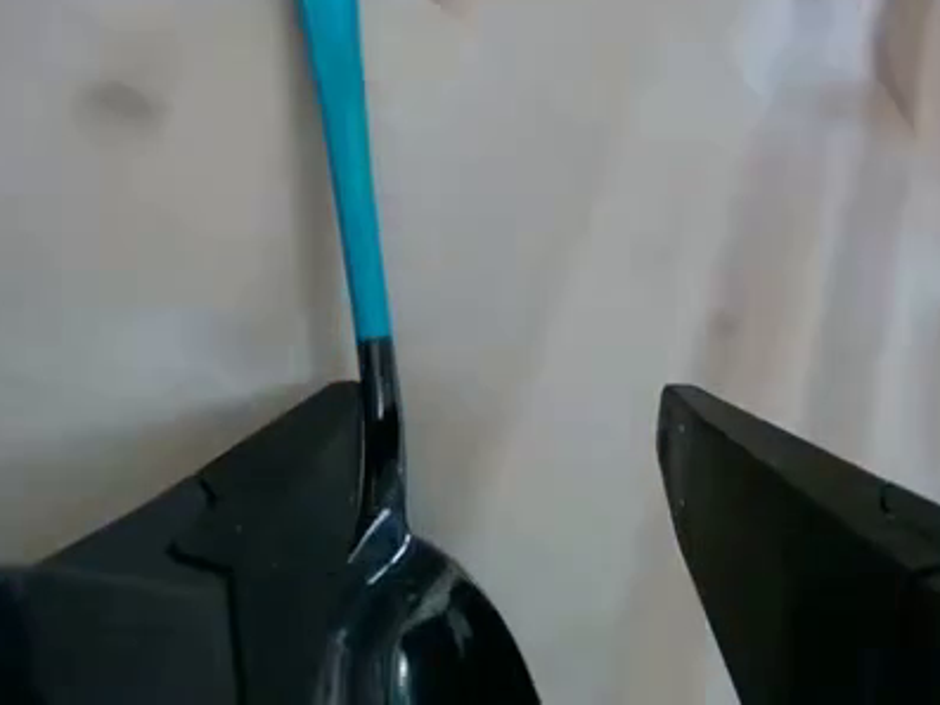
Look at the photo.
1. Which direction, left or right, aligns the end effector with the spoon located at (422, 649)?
Left.
